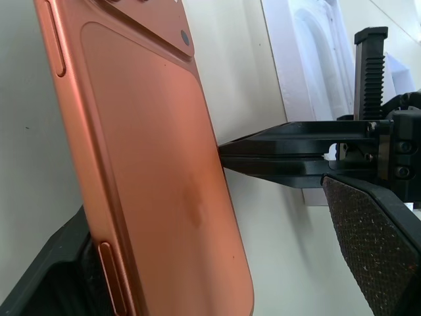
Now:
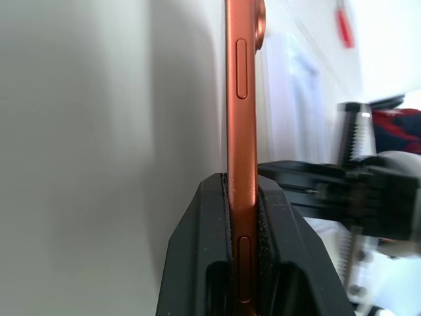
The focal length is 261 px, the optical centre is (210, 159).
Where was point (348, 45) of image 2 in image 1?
out of view
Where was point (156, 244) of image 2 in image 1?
hidden
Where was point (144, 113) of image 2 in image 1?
hidden
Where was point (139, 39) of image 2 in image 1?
hidden
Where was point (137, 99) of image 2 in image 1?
hidden
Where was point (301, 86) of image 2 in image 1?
[314, 23]
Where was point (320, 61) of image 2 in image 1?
out of view
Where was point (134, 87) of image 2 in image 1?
hidden
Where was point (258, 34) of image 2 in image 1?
out of view
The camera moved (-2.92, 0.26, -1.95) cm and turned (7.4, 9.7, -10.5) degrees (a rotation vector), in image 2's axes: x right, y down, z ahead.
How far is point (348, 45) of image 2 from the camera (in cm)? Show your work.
Same point in image 1: out of view, so can't triangulate
Depth by eye: about 63.7 cm
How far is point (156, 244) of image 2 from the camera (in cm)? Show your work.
Same point in image 1: hidden, so can't triangulate
Depth by eye: about 11.4 cm
